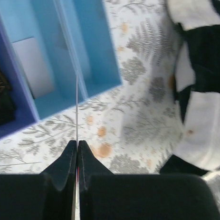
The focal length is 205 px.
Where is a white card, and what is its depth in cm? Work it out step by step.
Pixel: (33, 66)
Edges: (23, 39), (46, 93)
Span in pixels = √((46 - 23)² + (93 - 39)²) = 59 px
Physical span ≈ 8.5 cm
Depth = focal length × physical span / span in pixels = 205 × 8.5 / 59 = 29.5 cm
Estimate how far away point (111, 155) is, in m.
0.413
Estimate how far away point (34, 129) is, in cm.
32.4
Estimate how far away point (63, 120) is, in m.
0.349
